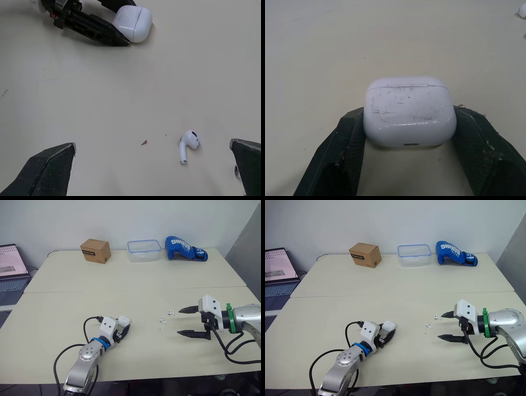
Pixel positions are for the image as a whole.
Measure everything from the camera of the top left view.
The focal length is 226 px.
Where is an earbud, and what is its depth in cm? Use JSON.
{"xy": [188, 138], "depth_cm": 20.2}
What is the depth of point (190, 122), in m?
0.22
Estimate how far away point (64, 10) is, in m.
0.25
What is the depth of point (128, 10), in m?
0.27
